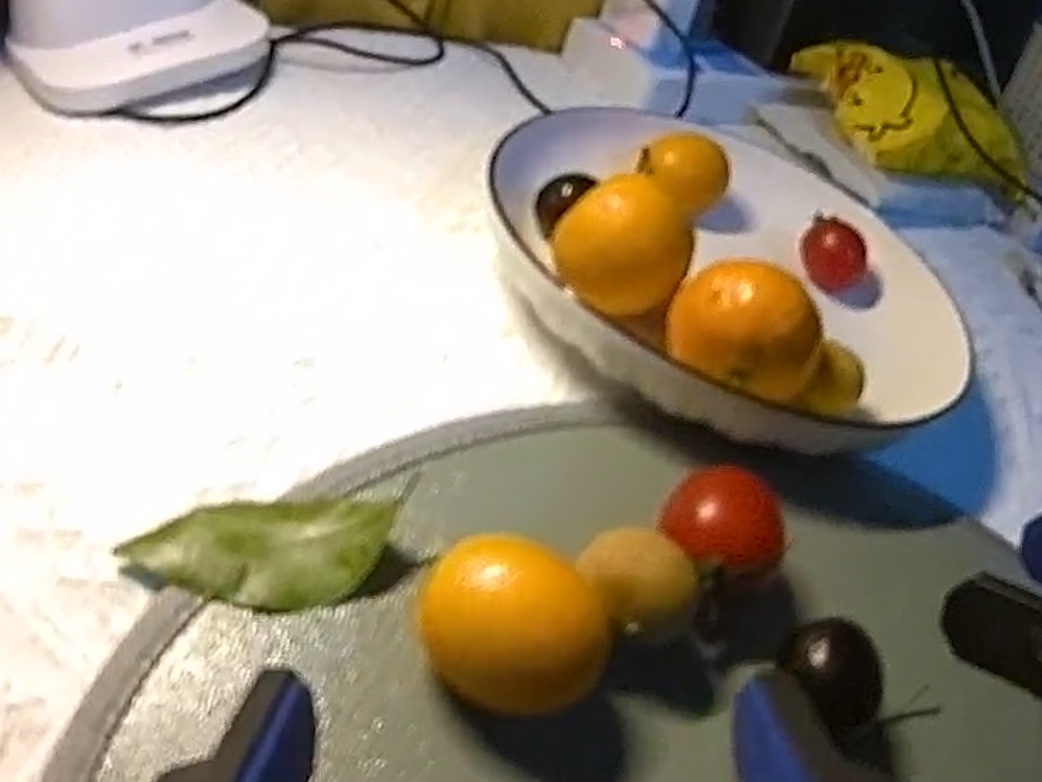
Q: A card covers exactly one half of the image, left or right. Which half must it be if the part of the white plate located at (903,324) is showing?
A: left
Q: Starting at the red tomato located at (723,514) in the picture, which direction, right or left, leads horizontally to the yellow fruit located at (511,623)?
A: left
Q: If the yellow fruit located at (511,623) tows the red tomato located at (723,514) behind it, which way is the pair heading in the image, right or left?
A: left
